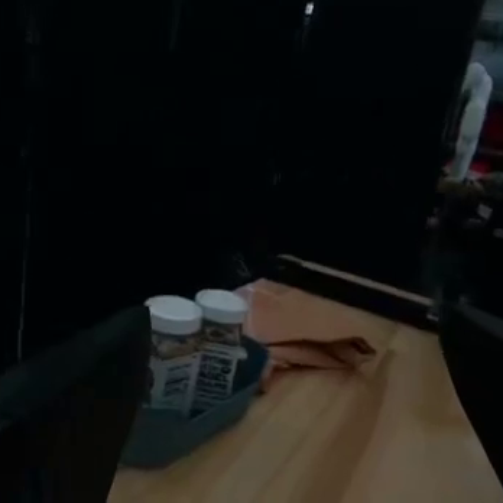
### What distance along the pointing axis separates the jaws from the lid located at x=174, y=310? Measure in metres.
0.226

### Is the lid located at x=174, y=310 to the gripper's left or to its right?
left

